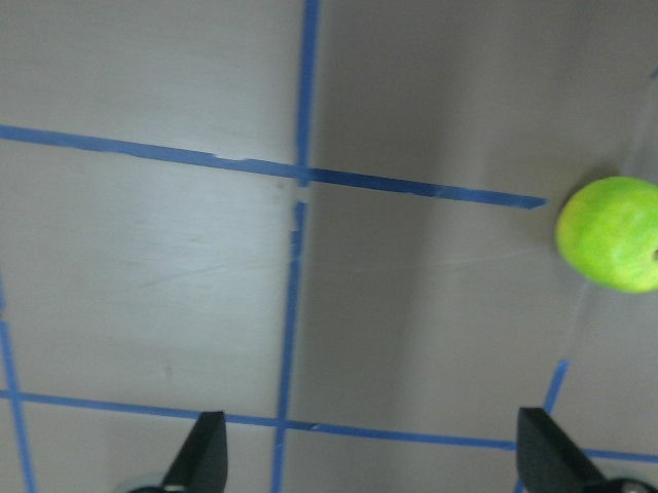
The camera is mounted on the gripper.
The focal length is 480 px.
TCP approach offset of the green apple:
6.6 inches
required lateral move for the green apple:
right
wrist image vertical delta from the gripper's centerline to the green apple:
2.0 inches up
